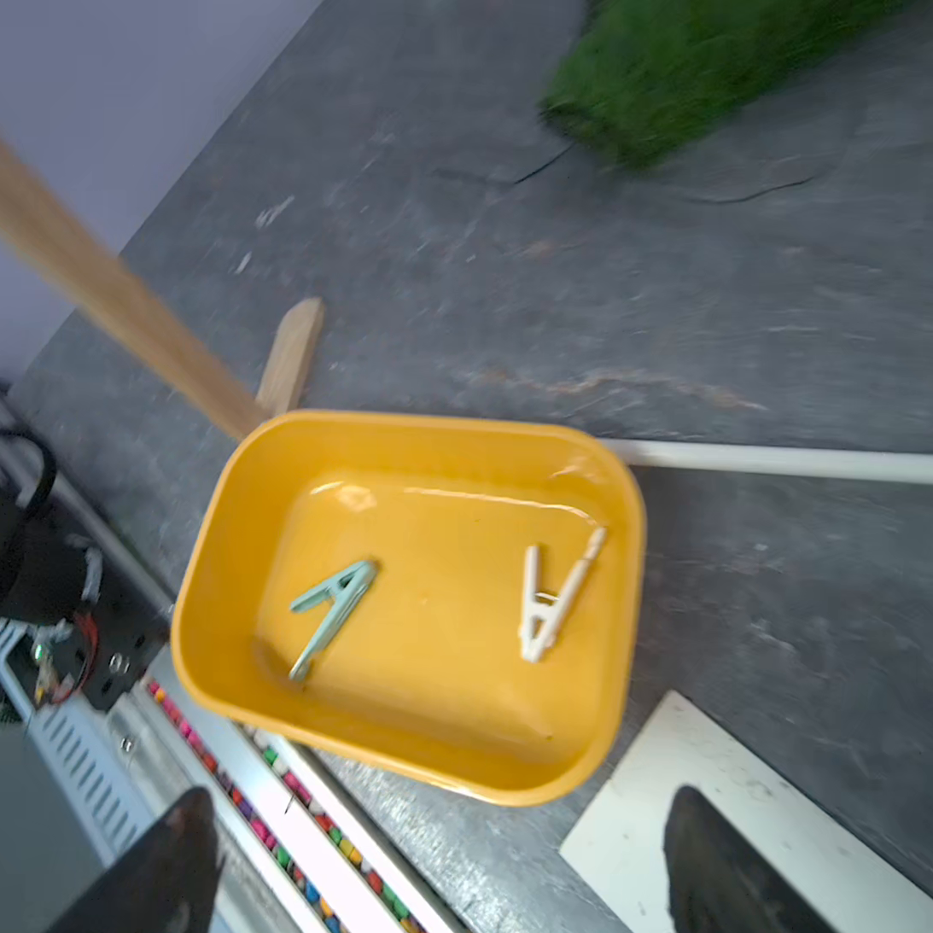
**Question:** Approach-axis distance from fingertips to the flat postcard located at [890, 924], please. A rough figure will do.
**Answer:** 8 cm

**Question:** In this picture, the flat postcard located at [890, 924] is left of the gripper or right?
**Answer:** right

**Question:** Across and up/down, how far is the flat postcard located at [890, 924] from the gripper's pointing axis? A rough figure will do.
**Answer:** right 18 cm / down 16 cm

